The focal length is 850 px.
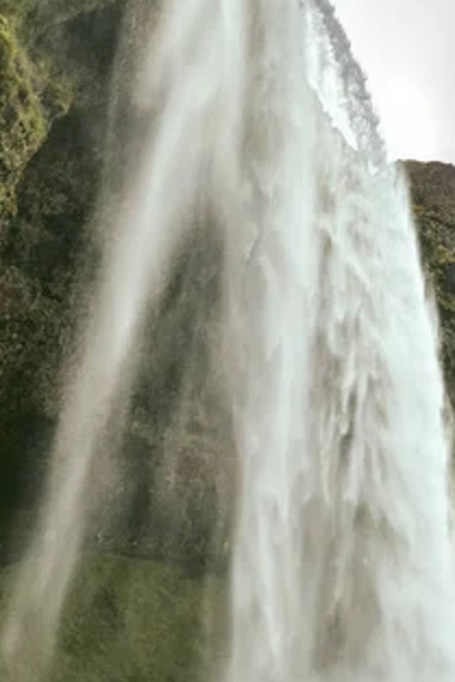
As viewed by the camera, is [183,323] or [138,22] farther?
[183,323]

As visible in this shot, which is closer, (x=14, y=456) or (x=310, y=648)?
(x=14, y=456)

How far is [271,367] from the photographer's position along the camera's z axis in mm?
32635

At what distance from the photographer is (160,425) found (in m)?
31.4

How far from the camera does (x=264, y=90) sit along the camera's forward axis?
32.5m

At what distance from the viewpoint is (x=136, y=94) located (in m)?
23.3

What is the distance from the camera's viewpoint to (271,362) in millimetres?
32627

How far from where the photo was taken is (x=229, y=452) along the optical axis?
33877 millimetres

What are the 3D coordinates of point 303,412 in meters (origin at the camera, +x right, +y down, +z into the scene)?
(3.02, 2.81, 33.47)

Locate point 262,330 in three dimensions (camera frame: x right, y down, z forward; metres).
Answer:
(1.34, -0.43, 32.21)

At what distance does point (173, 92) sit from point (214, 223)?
5402mm

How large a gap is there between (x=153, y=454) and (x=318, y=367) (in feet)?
24.2

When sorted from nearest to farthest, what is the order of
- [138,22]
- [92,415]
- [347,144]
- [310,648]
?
[138,22] → [92,415] → [310,648] → [347,144]

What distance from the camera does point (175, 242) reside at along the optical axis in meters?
27.9

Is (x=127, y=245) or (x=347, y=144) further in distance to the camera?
(x=347, y=144)

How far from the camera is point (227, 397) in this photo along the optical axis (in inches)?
1300

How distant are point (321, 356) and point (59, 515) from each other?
39.0 ft

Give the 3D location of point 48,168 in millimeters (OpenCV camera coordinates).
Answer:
(-4609, -4464, 21979)

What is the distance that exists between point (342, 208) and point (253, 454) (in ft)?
38.7

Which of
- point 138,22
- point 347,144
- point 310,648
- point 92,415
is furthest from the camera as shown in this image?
point 347,144

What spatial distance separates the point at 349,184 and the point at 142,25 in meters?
18.3

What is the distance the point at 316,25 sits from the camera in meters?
39.2

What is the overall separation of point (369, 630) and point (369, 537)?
3.53 m
